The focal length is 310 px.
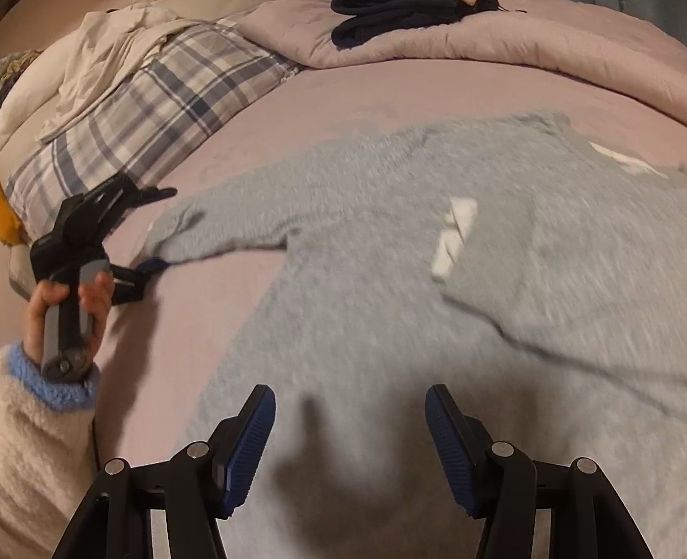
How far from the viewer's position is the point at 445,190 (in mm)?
222

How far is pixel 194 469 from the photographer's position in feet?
0.202

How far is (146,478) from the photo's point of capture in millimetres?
58

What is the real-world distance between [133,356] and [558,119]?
0.522 m

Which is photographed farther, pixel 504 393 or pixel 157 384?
pixel 157 384

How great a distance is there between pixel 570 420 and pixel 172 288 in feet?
1.123

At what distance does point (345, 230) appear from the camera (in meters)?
0.233

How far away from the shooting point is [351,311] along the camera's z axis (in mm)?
189

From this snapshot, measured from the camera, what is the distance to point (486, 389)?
13.3 cm

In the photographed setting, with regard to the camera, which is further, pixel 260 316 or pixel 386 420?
pixel 260 316

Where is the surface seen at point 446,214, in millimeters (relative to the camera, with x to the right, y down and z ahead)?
(72, -47, 207)

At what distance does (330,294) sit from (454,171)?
0.144 metres

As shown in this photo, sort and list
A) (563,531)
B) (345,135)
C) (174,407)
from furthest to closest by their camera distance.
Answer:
(345,135) → (174,407) → (563,531)

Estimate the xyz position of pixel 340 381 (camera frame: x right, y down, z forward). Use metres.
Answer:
(-0.002, 0.056, 0.164)

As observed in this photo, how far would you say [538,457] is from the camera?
0.337 ft

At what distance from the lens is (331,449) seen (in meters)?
0.143

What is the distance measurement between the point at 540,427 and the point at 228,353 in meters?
0.202

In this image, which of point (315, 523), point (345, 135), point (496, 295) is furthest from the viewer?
point (345, 135)

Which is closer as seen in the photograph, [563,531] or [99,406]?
[563,531]

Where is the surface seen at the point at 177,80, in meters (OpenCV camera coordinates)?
(-0.324, -0.401, 0.451)

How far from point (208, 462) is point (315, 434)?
0.305 ft

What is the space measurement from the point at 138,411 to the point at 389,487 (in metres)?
0.221

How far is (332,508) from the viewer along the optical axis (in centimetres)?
12.4
